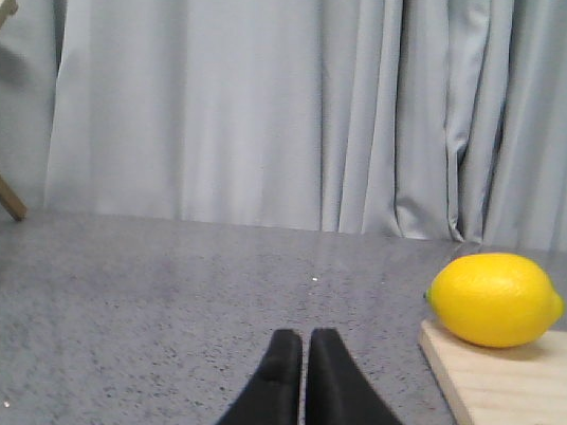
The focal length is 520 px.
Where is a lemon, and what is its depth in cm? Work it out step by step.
Pixel: (494, 299)
Endpoints: (458, 336), (533, 261)
Size in the image = √((533 − 458)² + (336 − 261)²) = 106 px
Real size ≈ 7.4 cm
Depth = focal length × real size / size in the image = 520 × 7.4 / 106 = 36.3 cm
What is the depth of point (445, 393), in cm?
33.5
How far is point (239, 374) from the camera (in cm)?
34.5
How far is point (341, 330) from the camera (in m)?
0.424
